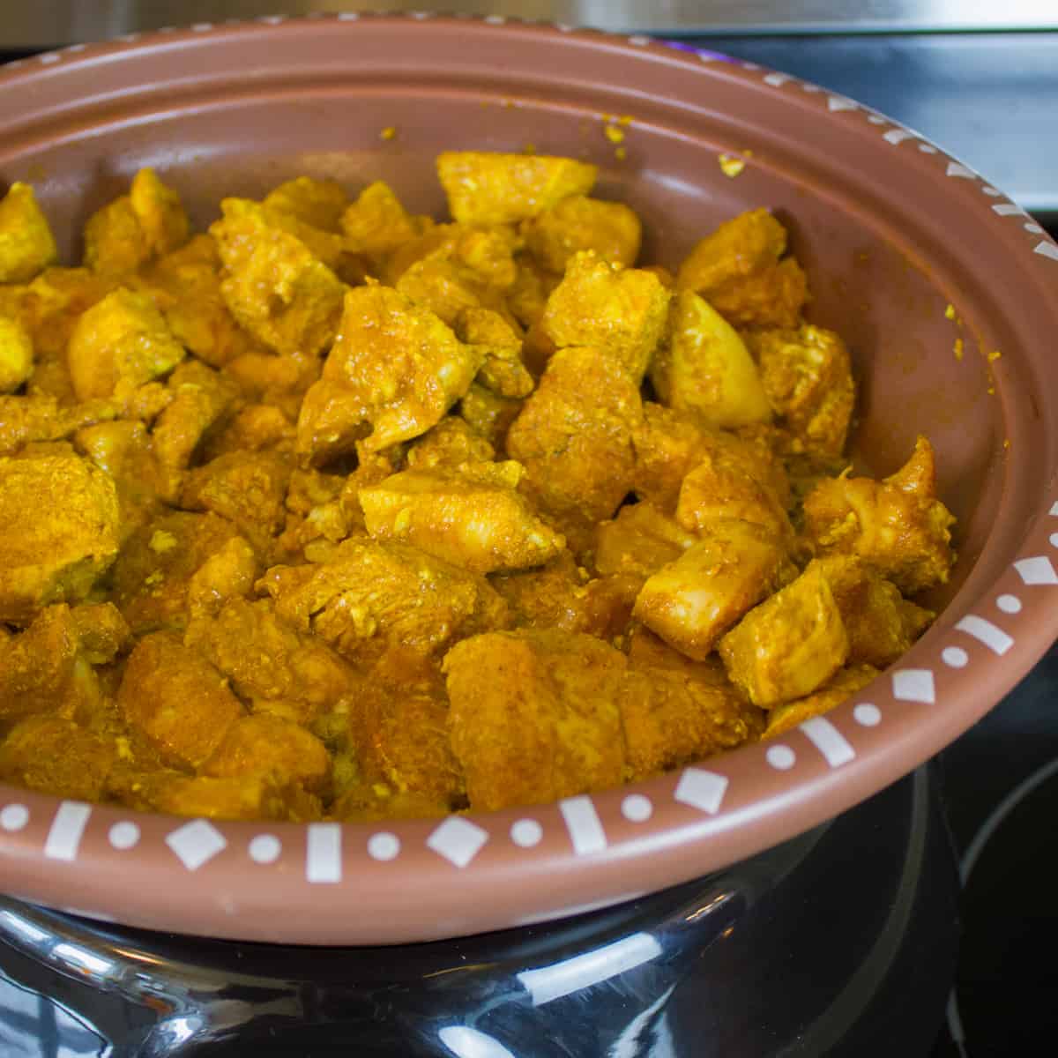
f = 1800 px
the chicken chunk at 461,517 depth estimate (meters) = 0.37
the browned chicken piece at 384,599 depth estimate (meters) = 0.36
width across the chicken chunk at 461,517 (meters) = 0.02
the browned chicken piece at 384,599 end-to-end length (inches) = 2
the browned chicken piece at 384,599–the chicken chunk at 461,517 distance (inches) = 1
